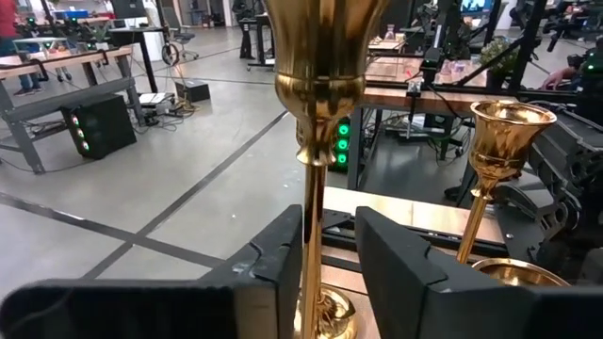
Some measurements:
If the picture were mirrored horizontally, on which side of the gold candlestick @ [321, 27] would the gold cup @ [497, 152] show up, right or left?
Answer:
left
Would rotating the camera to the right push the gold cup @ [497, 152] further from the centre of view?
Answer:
no
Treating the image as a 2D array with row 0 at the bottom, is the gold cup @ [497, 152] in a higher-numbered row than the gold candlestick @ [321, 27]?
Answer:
no
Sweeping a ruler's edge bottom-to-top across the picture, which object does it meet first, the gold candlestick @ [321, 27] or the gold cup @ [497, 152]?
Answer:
the gold cup
